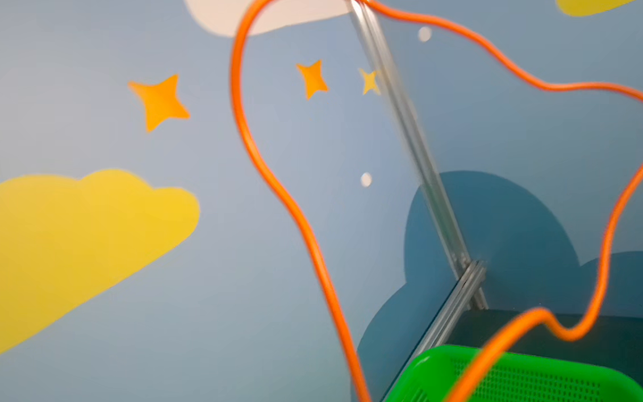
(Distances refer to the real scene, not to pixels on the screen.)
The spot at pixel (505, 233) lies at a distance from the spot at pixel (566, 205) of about 141 millimetres.
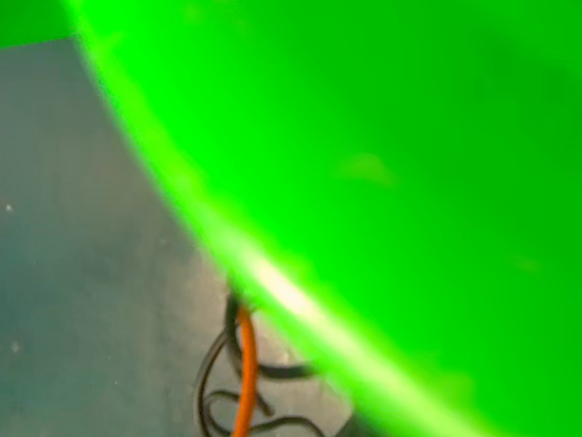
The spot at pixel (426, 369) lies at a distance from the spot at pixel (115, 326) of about 183 millimetres.
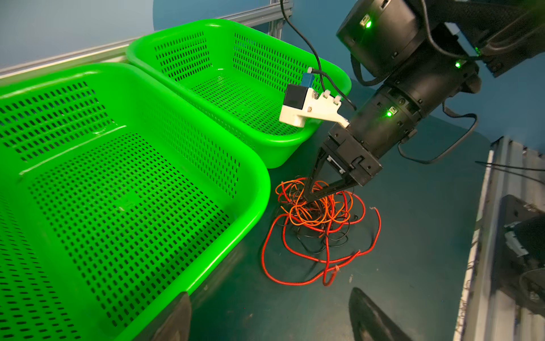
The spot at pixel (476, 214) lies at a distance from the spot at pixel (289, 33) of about 687 millimetres.
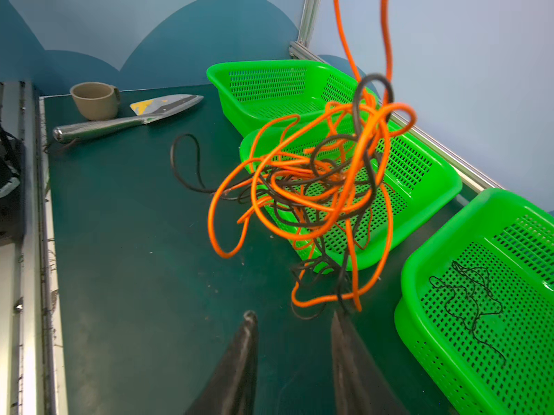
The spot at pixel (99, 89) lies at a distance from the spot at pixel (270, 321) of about 545 millimetres.
